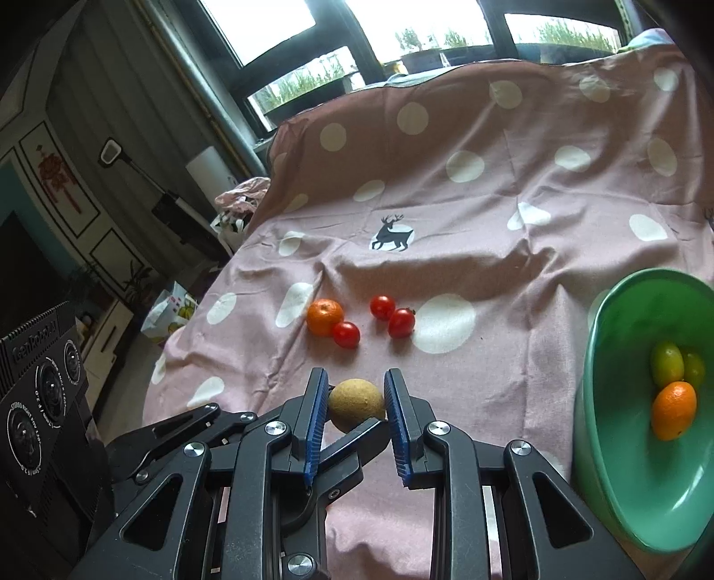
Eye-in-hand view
[INFO] closer: the orange near (325, 312) or the tan ball near (355, 399): The tan ball.
[INFO] closer: the tomato near (400, 327) or the spotted cloth near (491, 196): The tomato.
